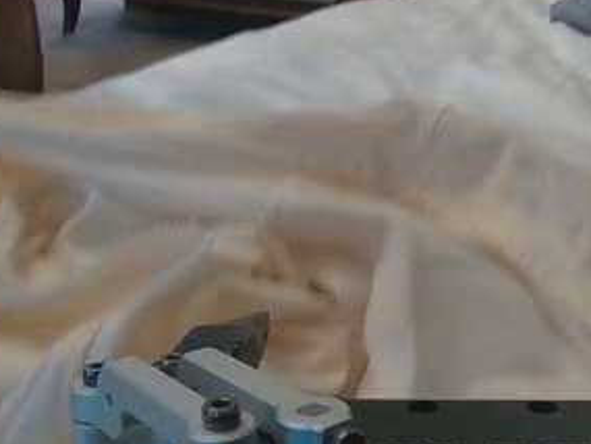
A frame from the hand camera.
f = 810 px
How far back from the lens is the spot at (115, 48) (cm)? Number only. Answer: 371
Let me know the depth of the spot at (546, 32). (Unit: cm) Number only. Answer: 94
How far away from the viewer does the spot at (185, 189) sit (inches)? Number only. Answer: 14
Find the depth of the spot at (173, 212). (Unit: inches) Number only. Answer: 14
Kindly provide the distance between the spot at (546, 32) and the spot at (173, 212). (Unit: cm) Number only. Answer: 72
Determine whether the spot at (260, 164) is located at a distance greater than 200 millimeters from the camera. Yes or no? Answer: Yes
